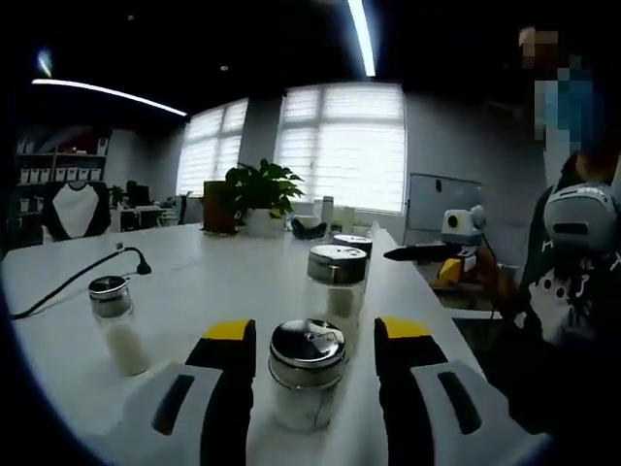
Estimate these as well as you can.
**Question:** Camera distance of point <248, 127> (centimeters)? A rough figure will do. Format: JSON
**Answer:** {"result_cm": 282}

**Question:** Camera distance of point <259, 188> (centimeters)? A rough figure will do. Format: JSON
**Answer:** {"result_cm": 90}

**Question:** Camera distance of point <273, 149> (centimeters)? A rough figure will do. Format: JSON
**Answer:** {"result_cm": 270}

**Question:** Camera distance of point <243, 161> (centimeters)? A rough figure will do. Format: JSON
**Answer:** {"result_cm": 289}

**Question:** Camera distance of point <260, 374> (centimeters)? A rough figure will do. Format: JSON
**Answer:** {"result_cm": 16}

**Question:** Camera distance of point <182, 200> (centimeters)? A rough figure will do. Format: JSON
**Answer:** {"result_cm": 155}

